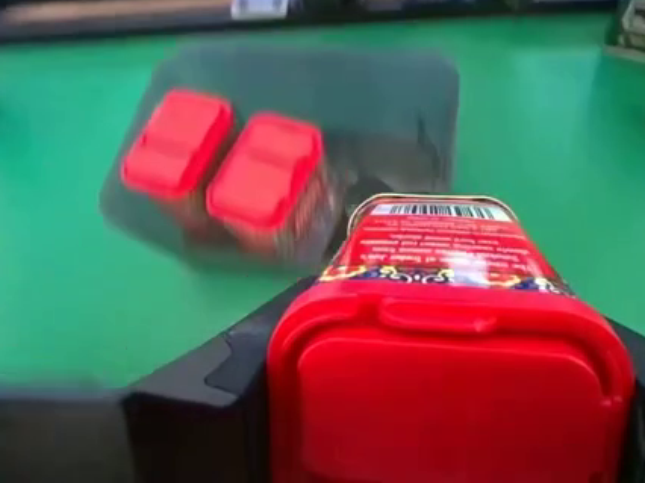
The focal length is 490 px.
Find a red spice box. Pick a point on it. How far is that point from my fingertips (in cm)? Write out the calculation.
Where the fingertips would meet: pixel (418, 301), depth ≈ 11.0 cm
Red spice box: pixel (448, 335), depth ≈ 6.2 cm
Forward = object depth − fingertip depth = 6.2 − 11.0 = -4.8 cm
Right of the fingertips ≈ -0.1 cm
Down from the fingertips ≈ -0.4 cm
Distance = √(forward² + right² + down²) = √((-4.8)² + (-0.1)² + (-0.4)²) = 4.8 cm
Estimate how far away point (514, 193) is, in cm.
33.3
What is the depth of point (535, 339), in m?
0.062
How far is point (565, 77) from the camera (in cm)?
37.0
